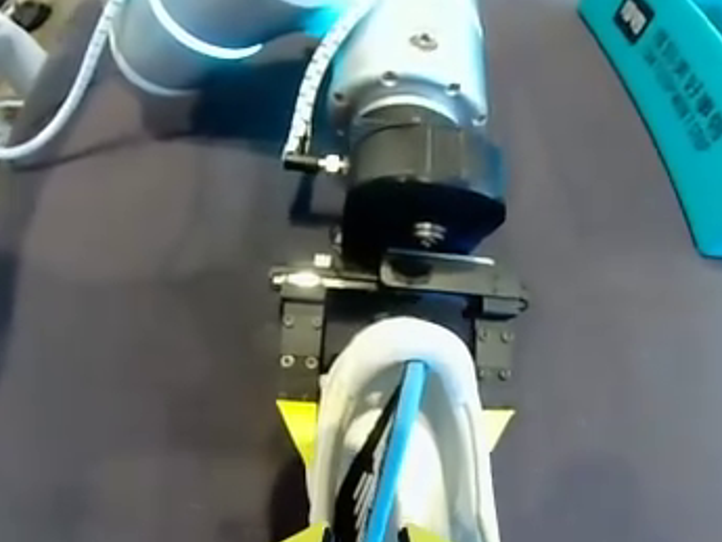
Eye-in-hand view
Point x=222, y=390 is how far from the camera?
24.8 cm
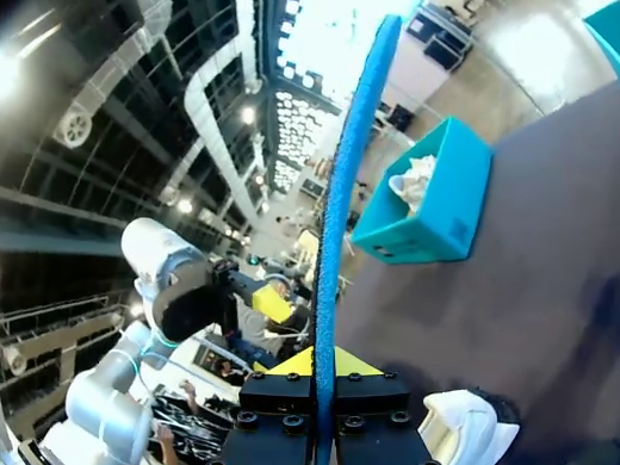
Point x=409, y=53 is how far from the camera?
409.0 cm
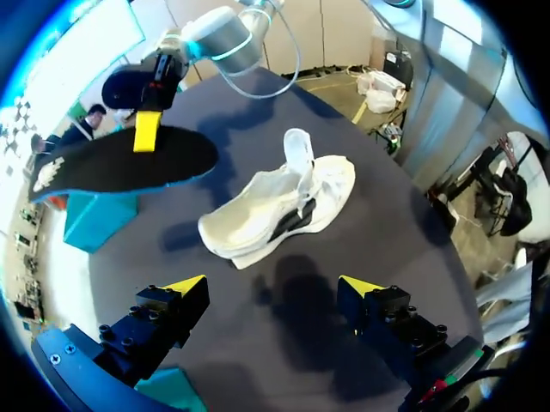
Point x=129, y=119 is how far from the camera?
110.1 cm
